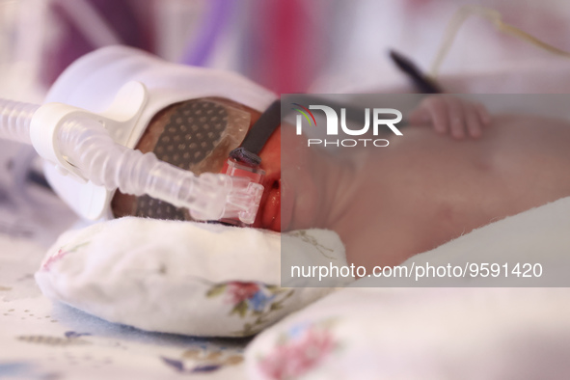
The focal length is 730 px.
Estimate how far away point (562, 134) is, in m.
0.400
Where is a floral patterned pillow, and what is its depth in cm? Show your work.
Location: (183, 273)
Edge pixels: (36, 273), (351, 279)
Span in pixels = √((351 - 36)² + (279 - 273)²) = 315 px
Actual span ≈ 13.0 cm
Depth = focal length × actual span / span in pixels = 730 × 13.0 / 315 = 30.1 cm
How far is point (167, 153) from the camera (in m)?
0.343
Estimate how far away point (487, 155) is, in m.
0.388
